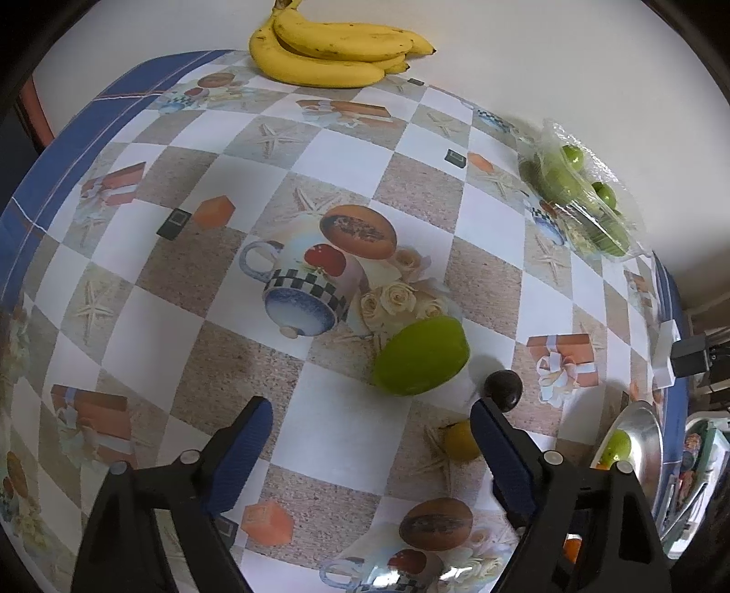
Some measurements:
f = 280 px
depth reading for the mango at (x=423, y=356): 13.4 centimetres
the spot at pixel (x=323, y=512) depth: 12.9 centimetres
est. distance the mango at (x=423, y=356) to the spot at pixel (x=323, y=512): 10.4 centimetres
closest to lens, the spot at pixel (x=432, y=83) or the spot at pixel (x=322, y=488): the spot at pixel (x=322, y=488)
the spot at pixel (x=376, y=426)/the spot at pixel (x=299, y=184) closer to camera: the spot at pixel (x=376, y=426)
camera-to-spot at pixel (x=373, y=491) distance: 13.9 centimetres
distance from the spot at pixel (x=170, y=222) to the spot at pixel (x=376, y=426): 19.5 centimetres
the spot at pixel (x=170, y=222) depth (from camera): 15.3 centimetres
